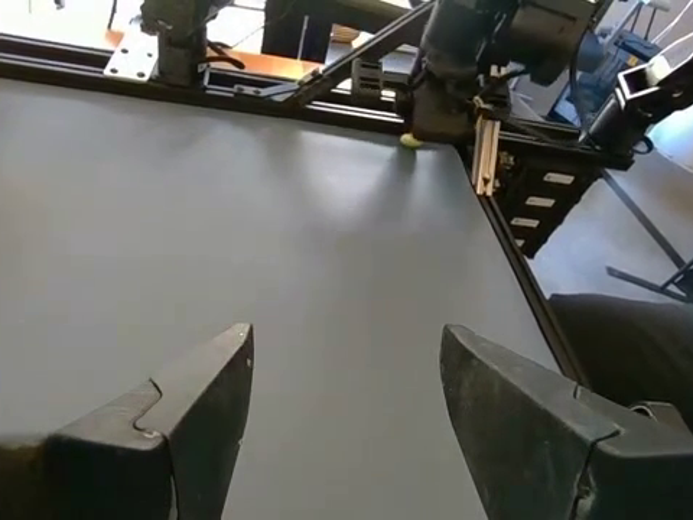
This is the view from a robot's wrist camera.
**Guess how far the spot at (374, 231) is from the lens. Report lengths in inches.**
19.1 inches

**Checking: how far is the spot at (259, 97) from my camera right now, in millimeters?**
579 millimeters

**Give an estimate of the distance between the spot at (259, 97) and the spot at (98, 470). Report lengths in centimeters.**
58.9 centimeters

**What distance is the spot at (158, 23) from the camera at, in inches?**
19.5 inches

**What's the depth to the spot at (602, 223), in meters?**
2.366 meters

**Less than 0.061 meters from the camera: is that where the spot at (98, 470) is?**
Yep

